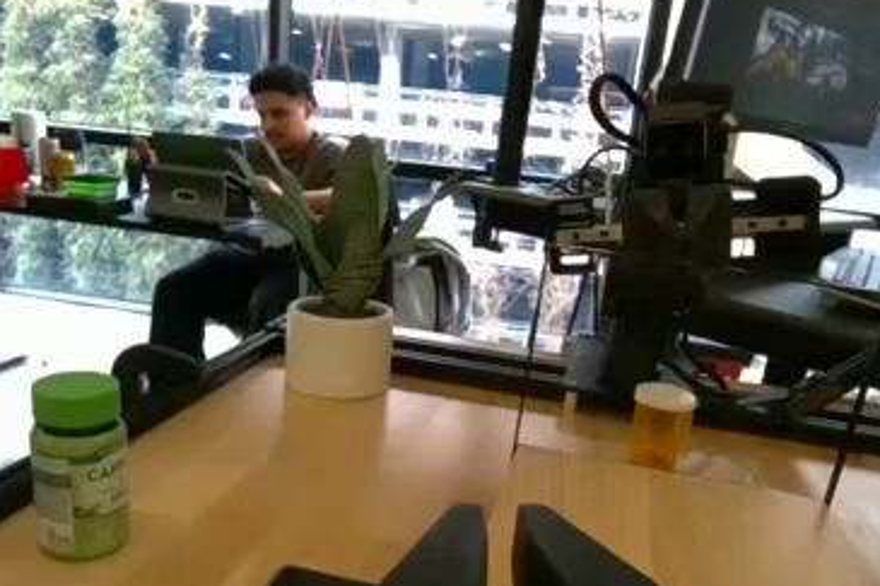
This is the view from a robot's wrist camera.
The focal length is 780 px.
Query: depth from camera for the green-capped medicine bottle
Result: 406 mm or so.
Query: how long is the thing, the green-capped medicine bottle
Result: 102 mm, roughly.
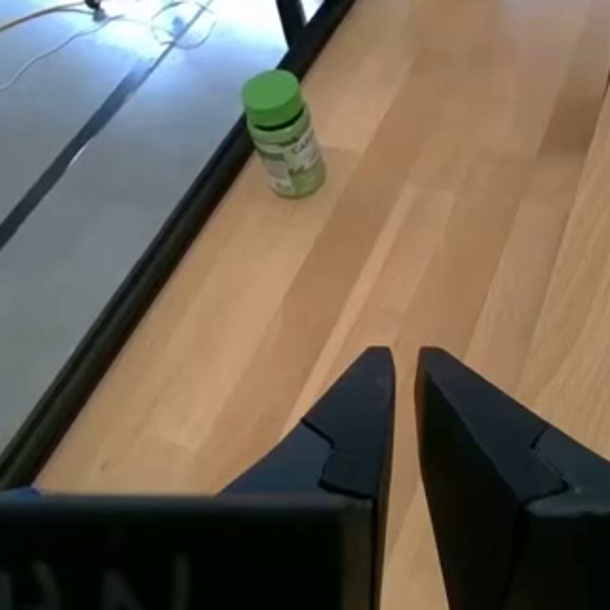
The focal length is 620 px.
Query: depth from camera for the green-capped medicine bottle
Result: 445 mm or so.
